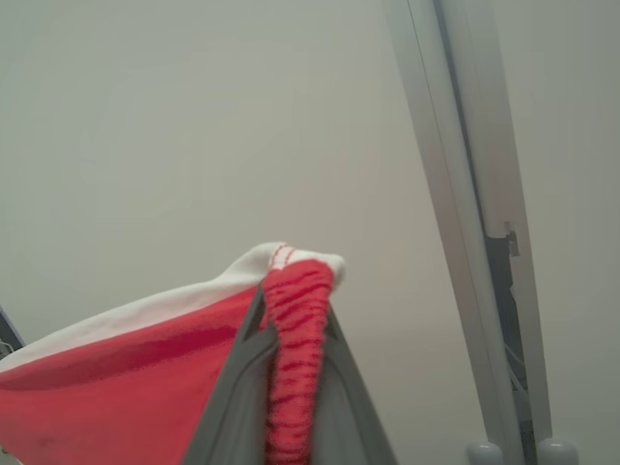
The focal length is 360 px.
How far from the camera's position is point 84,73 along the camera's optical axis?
433 mm

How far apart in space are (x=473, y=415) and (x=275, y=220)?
323 millimetres

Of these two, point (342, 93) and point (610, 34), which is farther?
point (342, 93)

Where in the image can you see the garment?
(109, 392)

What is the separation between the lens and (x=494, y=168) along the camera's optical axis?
1.087ft

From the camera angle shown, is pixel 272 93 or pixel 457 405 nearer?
pixel 272 93

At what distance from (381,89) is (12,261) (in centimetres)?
75.6

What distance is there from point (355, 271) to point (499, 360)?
6.92 inches

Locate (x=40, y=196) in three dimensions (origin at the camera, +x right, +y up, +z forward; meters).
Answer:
(-0.445, 0.059, 0.559)

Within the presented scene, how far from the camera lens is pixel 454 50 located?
1.003ft

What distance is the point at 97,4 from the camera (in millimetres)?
387

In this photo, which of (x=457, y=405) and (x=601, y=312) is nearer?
(x=601, y=312)

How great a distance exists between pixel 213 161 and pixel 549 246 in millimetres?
357

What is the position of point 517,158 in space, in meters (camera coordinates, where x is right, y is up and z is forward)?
(0.177, 0.064, 0.320)

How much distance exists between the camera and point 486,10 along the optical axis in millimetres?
285

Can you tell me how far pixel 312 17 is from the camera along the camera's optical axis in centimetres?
32.6

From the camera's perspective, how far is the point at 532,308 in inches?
14.49

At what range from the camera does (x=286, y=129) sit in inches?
14.92
